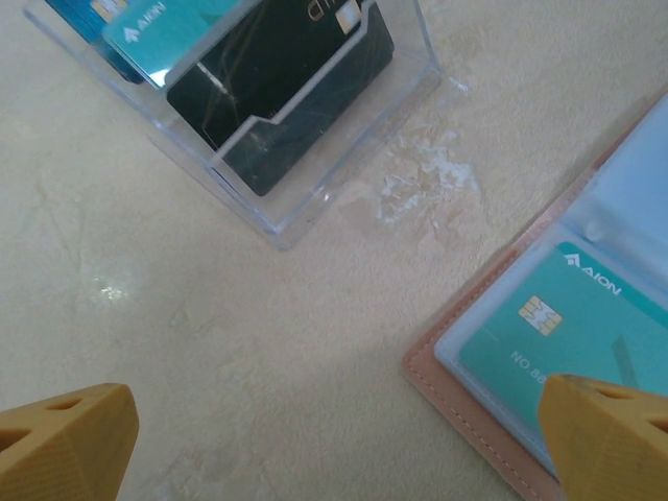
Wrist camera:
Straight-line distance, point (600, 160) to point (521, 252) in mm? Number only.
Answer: 48
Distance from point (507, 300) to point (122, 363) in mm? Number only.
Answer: 148
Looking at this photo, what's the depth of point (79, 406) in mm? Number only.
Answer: 79
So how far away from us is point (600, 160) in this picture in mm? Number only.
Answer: 151
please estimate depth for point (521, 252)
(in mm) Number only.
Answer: 146
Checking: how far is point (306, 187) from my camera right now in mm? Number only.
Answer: 173
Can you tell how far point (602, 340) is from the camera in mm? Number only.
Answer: 121
